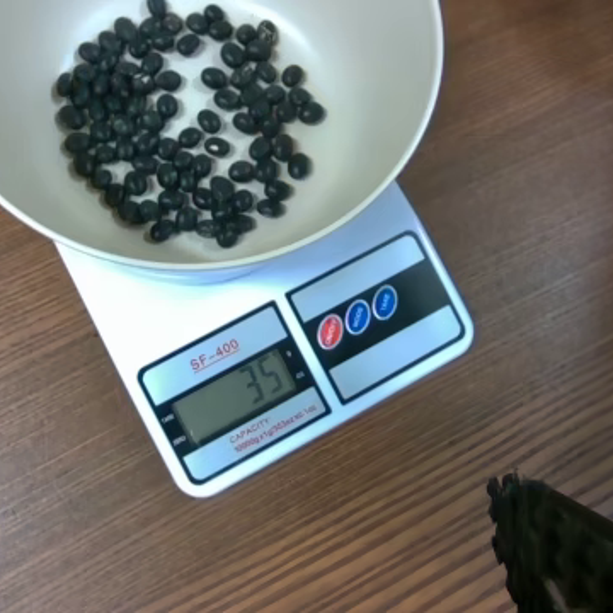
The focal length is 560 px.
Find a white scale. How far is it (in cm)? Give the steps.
Pixel: (263, 355)
Opposite edges: (123, 378), (421, 225)
Size in pixels = sqrt((421 - 123)**2 + (378 - 225)**2) = 335 px
Actual size ~ 15.1 cm
Distance = focal length * actual size / size in pixels = 560 * 15.1 / 335 = 25.2 cm
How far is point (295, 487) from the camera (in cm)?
25.3
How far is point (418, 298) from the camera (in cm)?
25.2
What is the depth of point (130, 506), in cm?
24.6
